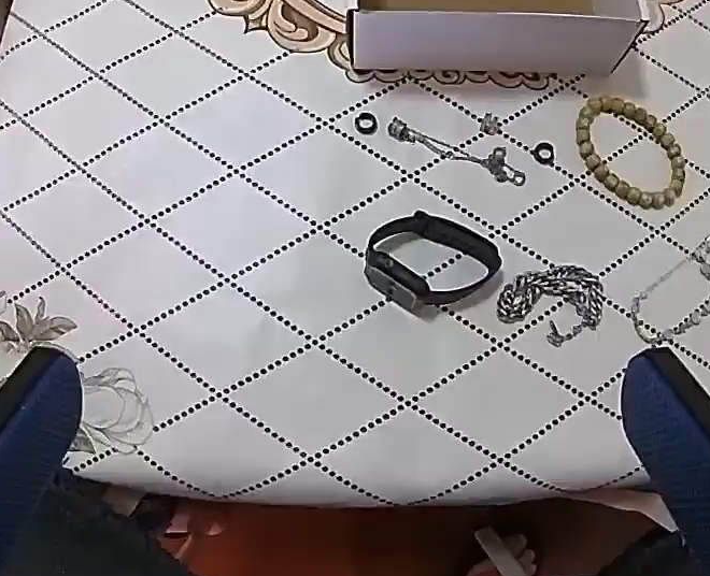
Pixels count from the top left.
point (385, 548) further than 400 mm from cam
Yes.

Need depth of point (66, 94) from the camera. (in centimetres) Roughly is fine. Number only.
41

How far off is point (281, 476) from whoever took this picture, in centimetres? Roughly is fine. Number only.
37

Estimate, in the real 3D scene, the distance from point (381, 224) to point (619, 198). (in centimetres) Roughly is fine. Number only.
16

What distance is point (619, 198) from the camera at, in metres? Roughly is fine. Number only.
0.40

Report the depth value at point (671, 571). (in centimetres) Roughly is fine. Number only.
36

